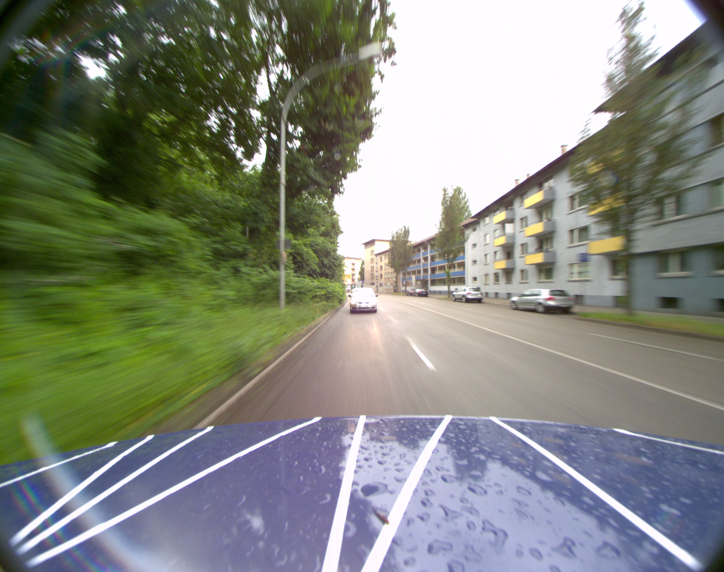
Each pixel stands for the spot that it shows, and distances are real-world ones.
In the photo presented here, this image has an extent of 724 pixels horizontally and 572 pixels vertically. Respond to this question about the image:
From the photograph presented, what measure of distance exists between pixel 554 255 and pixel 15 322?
2820cm

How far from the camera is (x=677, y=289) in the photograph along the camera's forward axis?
12435 millimetres

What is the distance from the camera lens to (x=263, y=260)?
13.7 metres

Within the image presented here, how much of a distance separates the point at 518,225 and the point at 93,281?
32.0m

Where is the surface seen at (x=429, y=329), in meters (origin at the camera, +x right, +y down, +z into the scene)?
(2.76, 1.69, 10.68)

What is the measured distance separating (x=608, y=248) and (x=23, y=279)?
24290mm

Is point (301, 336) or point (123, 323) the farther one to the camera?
point (301, 336)

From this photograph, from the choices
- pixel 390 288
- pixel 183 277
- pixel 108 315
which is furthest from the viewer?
pixel 390 288

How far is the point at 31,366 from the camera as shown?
348 cm

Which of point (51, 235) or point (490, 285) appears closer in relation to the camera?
point (51, 235)

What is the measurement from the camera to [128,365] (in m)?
3.81

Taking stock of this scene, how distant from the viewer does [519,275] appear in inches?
1070

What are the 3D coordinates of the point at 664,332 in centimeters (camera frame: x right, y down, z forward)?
(1078, 154, 909)

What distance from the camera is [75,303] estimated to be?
427 centimetres

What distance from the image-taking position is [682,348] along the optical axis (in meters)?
7.25

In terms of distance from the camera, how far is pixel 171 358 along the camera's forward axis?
13.1 ft

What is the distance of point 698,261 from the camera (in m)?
11.6

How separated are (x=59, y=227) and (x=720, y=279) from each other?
21.9 metres

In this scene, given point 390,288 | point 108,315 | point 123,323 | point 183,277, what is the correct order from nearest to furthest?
point 108,315
point 123,323
point 183,277
point 390,288

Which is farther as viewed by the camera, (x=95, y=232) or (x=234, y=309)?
(x=234, y=309)

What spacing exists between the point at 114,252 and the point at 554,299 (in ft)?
63.3

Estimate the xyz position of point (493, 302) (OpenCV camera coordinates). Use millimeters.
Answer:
(14497, 1493, 28235)

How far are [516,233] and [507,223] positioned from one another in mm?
2035
